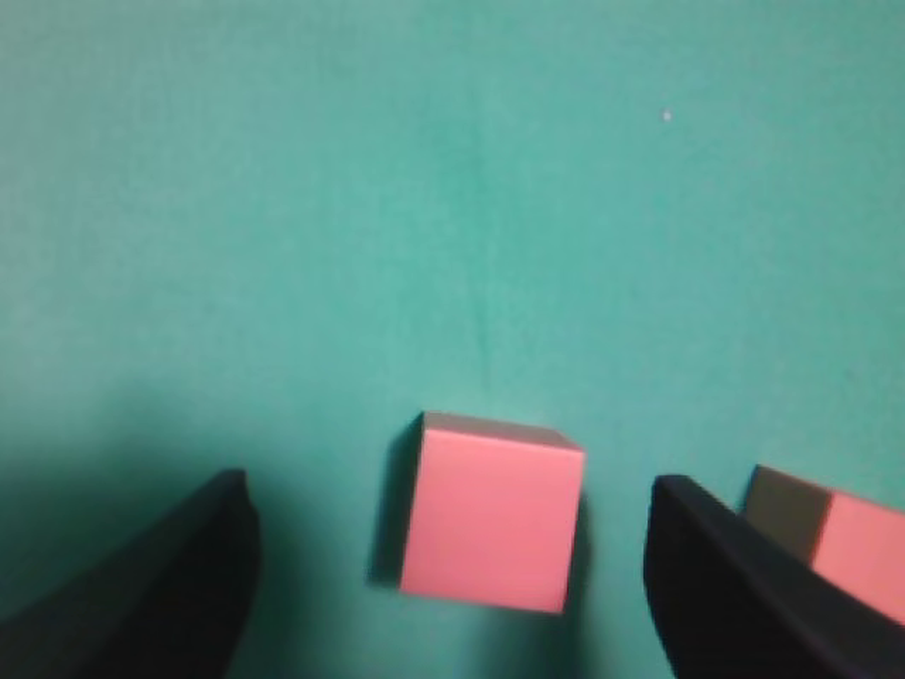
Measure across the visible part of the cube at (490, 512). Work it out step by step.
Actual size: about 3.0 cm
Edge pixels: (413, 501), (574, 524)
Size in the image = sqrt((574 - 413)^2 + (524 - 501)^2) = 163 px
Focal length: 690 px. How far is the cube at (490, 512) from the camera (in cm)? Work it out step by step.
Distance from the camera = focal length * actual size / size in the image = 690 * 3.0 / 163 = 12.7 cm
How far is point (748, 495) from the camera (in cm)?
15.9
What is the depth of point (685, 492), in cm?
10.4
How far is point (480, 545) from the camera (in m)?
0.127
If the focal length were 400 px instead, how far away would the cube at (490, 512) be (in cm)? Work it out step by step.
Distance from the camera = focal length * actual size / size in the image = 400 * 3.0 / 163 = 7.4 cm
